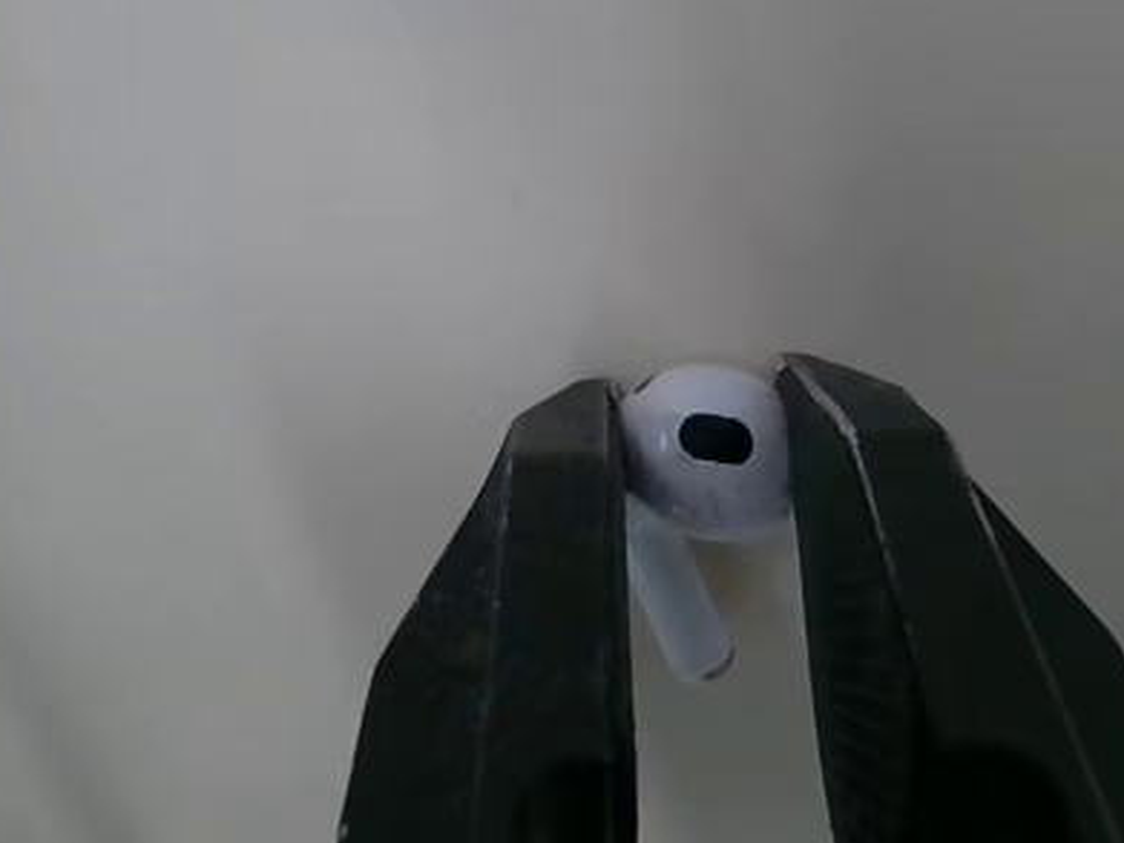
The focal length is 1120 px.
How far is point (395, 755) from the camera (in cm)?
6.3
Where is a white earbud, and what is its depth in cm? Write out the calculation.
Position in the image: (702, 427)
Edges: (701, 365), (715, 676)
Size in pixels = sqrt((715 - 701)^2 + (676 - 365)^2) = 311 px
Actual size ≈ 2.9 cm
Distance = focal length * actual size / size in pixels = 1120 * 2.9 / 311 = 10.4 cm
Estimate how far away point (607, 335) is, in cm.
10.1
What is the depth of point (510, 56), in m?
0.096
